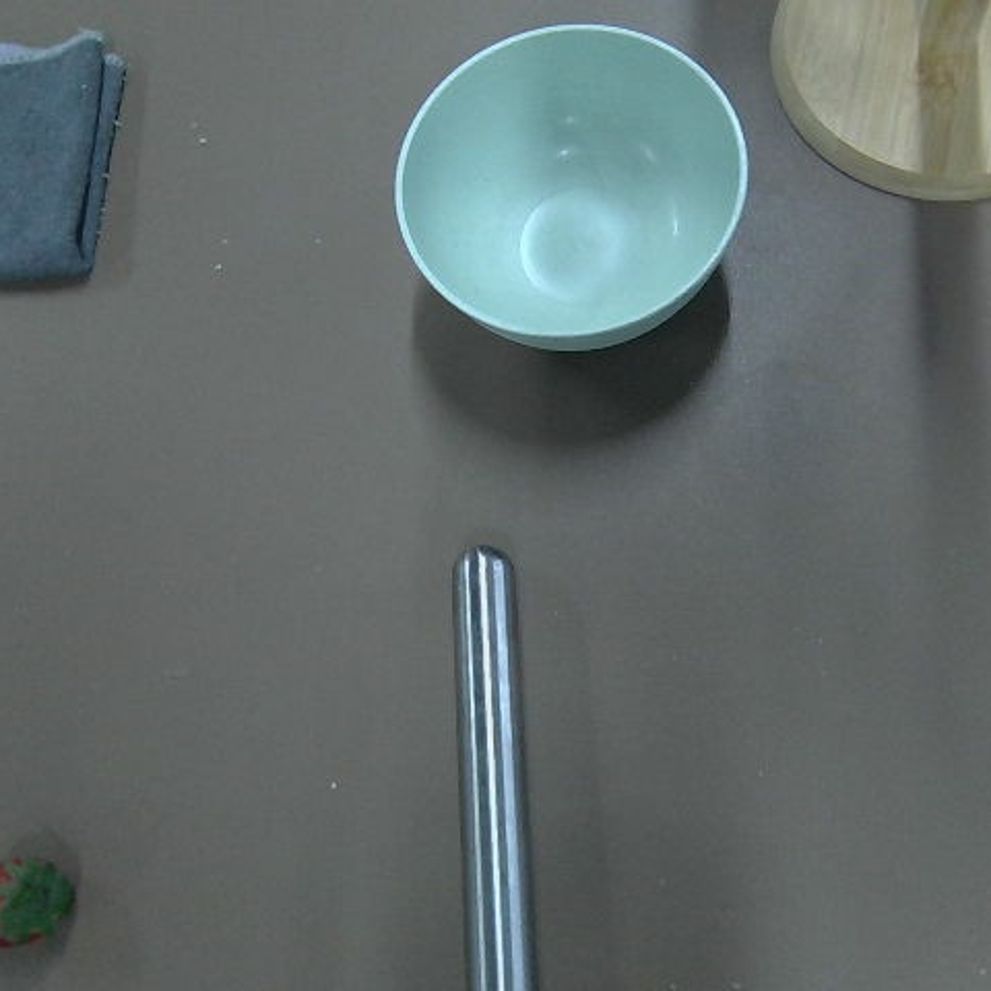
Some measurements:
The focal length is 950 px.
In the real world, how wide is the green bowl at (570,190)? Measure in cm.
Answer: Probably around 13.2 centimeters.
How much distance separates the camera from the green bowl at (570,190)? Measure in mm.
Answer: It's 412 millimeters away.
